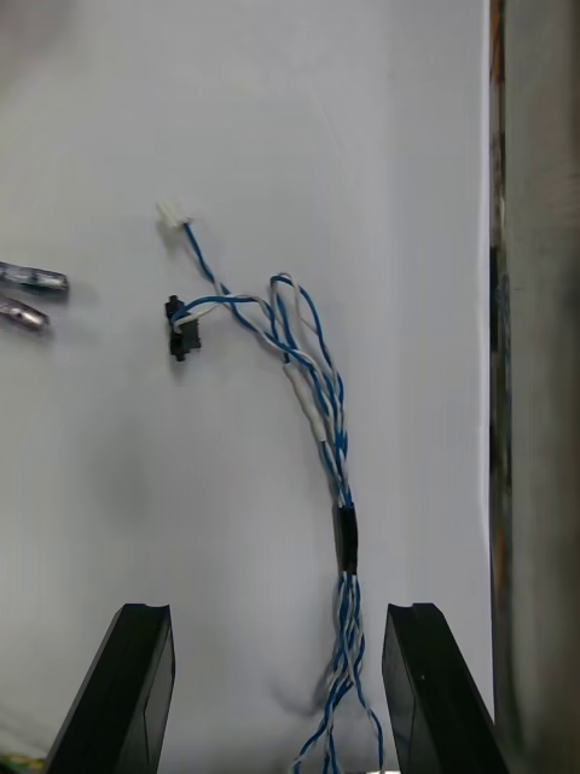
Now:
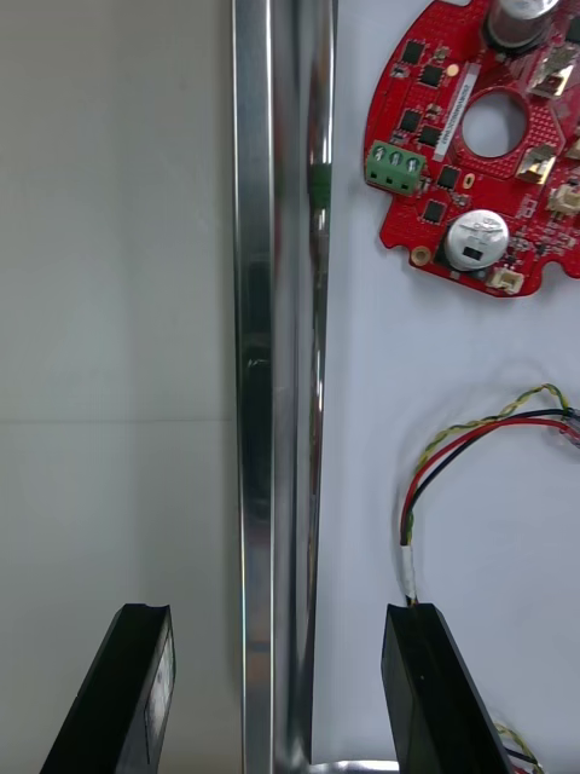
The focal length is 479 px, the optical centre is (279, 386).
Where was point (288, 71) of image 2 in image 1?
out of view
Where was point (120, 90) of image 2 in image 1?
out of view
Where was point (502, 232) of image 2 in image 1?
out of view
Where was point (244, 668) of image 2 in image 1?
out of view
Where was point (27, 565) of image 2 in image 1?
out of view
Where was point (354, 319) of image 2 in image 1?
out of view
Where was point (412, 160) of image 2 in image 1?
out of view
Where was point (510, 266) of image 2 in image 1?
out of view
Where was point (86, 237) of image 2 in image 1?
out of view
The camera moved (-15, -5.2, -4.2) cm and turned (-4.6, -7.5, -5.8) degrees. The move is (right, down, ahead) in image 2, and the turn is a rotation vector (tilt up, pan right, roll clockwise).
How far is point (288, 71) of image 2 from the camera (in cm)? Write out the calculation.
Match in image 1: out of view, so can't triangulate
Depth by eye ≈ 12.8 cm
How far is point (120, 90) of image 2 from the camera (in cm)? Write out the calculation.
Match in image 1: out of view, so can't triangulate
Depth by eye ≈ 15.2 cm
